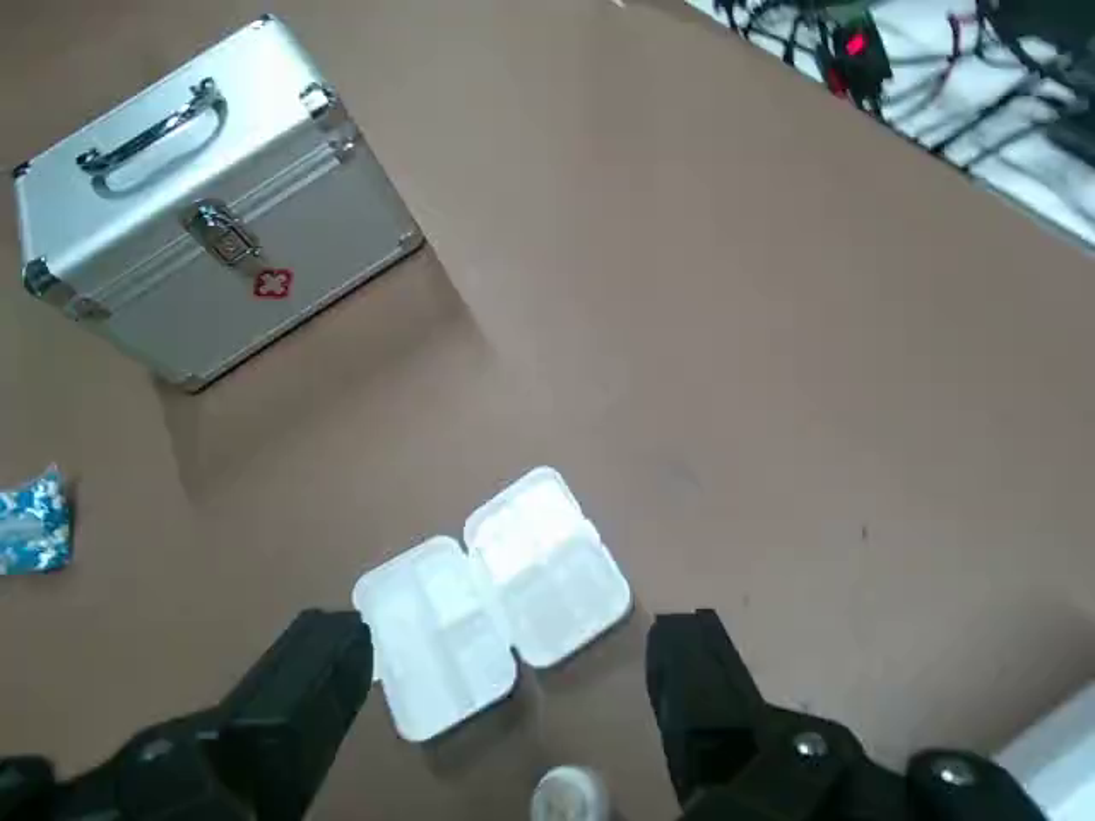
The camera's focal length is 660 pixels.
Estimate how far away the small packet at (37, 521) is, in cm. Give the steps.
Actual span ~ 7.4 cm
Opposite edges: (37, 478), (37, 572)
Span in pixels = 572 - 478 = 94 px
Depth = focal length * actual span / span in pixels = 660 * 7.4 / 94 = 52.0 cm
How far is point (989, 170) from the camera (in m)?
0.473
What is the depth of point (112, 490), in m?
0.548
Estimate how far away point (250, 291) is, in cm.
52.2
